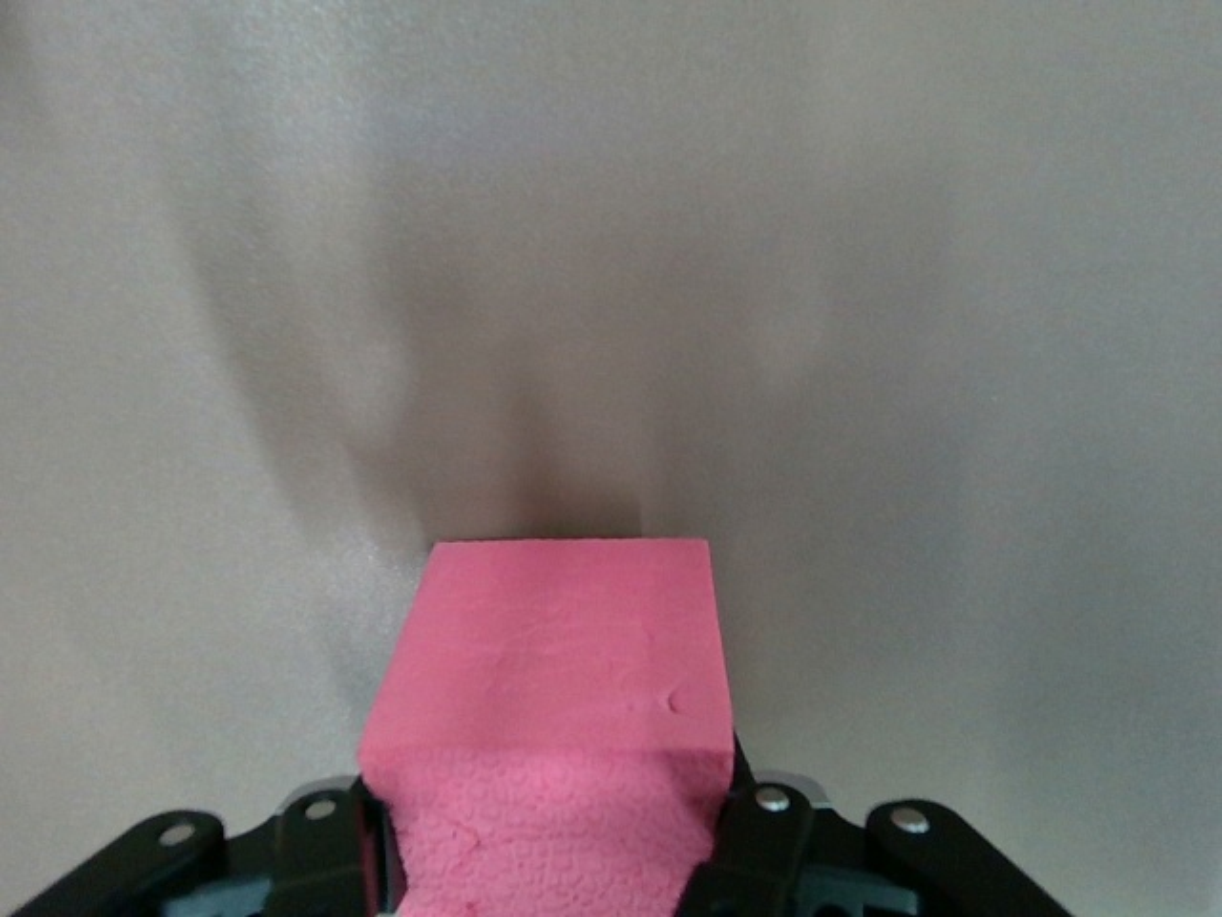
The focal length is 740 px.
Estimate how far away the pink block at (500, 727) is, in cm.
11.0
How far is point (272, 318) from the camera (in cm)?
14.0
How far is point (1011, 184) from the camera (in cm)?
14.7
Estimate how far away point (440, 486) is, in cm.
15.8
